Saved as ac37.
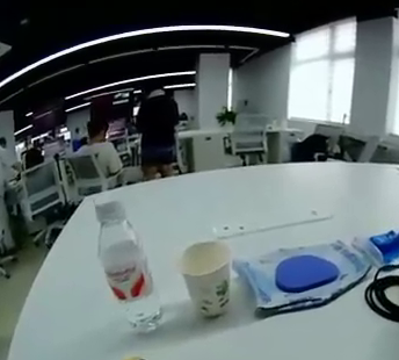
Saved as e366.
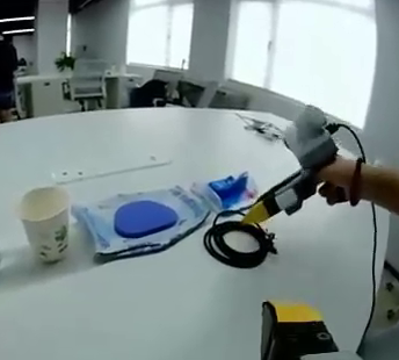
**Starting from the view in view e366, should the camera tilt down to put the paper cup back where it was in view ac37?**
no

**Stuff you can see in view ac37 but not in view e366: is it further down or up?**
up

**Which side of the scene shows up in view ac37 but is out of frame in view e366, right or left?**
left

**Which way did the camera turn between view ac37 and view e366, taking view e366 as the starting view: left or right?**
left

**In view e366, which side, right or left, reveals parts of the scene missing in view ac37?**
right

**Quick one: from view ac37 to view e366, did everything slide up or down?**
up

